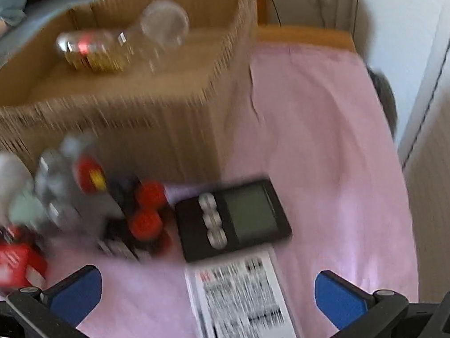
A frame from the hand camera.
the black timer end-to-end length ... 2.7 inches
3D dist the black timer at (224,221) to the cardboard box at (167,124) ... 2.8 inches
